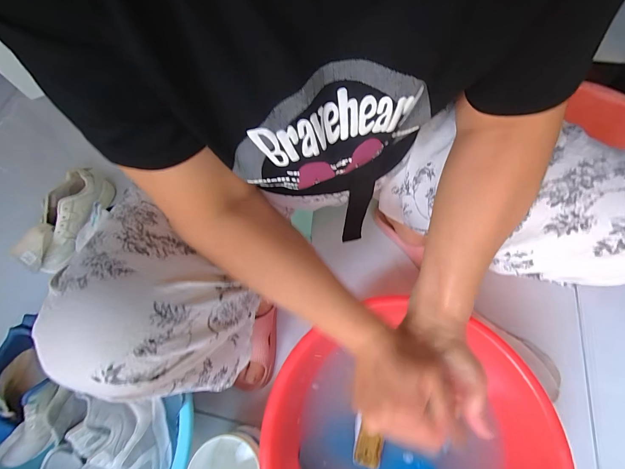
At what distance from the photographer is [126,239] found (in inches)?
10.16

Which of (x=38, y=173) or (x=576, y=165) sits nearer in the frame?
(x=576, y=165)

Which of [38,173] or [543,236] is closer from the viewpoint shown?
[543,236]

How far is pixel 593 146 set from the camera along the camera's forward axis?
0.294 meters

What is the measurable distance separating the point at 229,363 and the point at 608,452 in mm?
664

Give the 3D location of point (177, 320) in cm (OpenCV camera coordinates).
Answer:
(-10.7, 6.8, 24.5)

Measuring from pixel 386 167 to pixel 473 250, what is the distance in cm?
14.3

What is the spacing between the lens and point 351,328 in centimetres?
30.2

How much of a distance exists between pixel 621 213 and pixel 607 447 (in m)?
0.538

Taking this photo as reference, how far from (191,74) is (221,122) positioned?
3.5cm

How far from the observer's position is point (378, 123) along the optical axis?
229 millimetres

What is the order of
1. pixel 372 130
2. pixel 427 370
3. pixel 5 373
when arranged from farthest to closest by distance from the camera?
pixel 5 373 > pixel 427 370 > pixel 372 130

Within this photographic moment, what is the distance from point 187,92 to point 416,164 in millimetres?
294

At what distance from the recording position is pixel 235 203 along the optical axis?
0.884ft

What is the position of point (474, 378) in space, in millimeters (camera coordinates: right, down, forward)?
(157, 140, 299)

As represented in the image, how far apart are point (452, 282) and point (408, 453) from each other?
0.359 metres

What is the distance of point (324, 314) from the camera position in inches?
11.80

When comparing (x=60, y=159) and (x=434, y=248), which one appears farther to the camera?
(x=60, y=159)

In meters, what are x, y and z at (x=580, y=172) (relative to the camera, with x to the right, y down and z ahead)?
(0.247, -0.057, 0.284)

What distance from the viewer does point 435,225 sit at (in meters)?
0.323

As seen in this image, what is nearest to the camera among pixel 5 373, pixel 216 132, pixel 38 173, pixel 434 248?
pixel 216 132

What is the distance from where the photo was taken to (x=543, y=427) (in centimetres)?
43.8

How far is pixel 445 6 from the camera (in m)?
0.175
